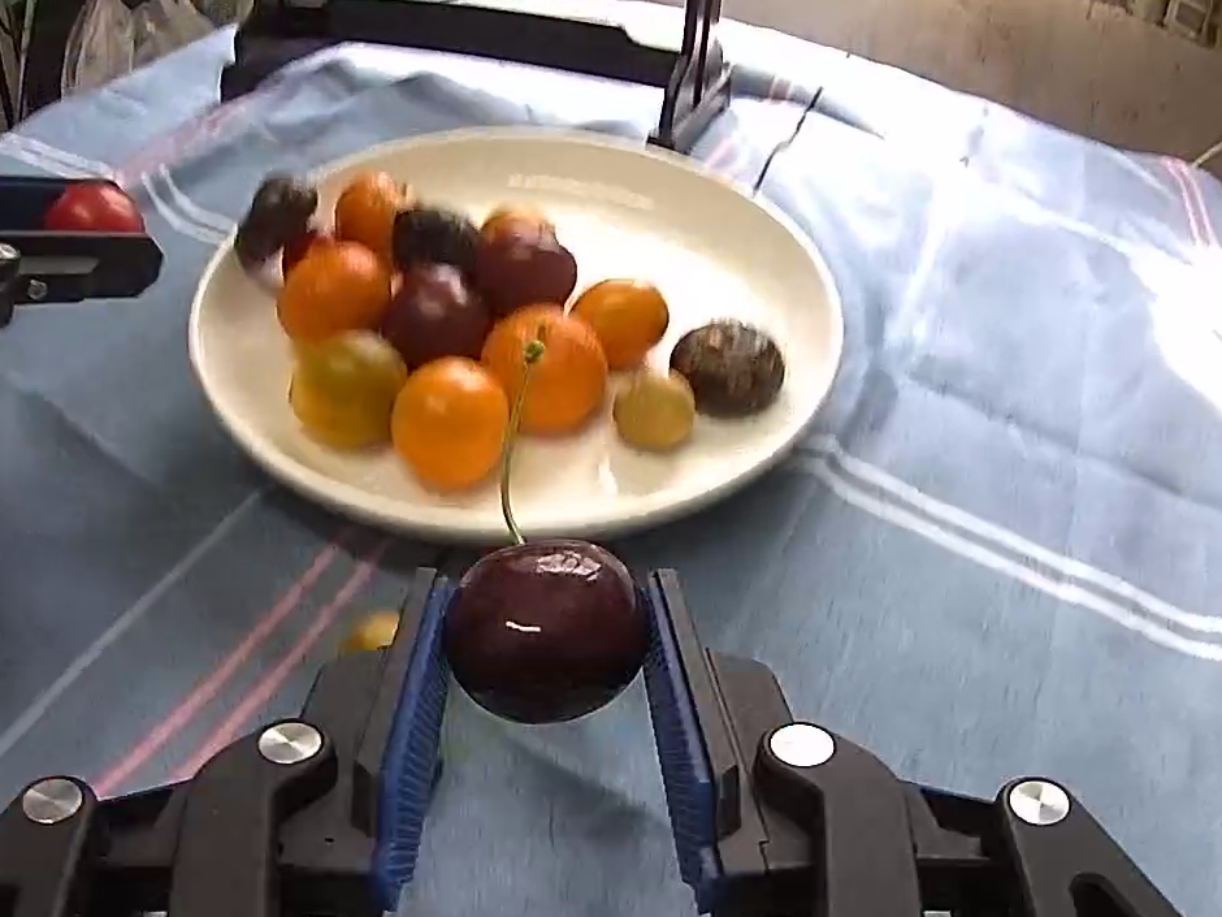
Tell me how wide the dark red cherry at (547, 652) is. (Unit: centimeters)

2.9 centimetres

Report the point-to-point distance between the tomato at (92, 210) and the plate at (785, 275). (Unit: centimeters)

26.6 centimetres

Between the plate at (785, 275) and the tomato at (92, 210), which is at greater depth?

The plate

Distance of the dark red cherry at (547, 652) from the lens in centimeters?

10.4 centimetres

